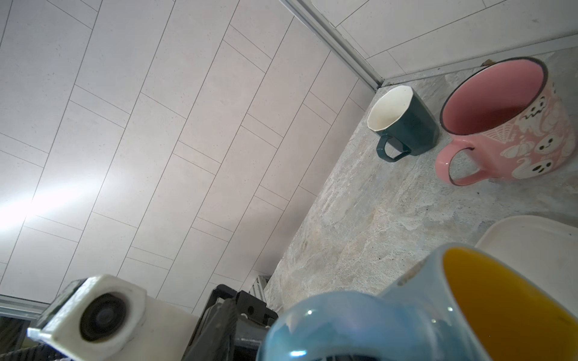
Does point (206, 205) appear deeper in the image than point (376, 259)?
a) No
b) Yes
b) Yes

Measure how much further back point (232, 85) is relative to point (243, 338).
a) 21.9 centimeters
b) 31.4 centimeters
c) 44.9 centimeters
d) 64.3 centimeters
c) 44.9 centimeters

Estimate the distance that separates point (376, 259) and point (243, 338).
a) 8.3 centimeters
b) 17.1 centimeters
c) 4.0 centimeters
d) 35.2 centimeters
d) 35.2 centimeters

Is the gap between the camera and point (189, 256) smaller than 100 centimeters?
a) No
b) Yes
b) Yes

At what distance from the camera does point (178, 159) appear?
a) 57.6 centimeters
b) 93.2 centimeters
a) 57.6 centimeters

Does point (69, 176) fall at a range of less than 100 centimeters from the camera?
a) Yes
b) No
a) Yes

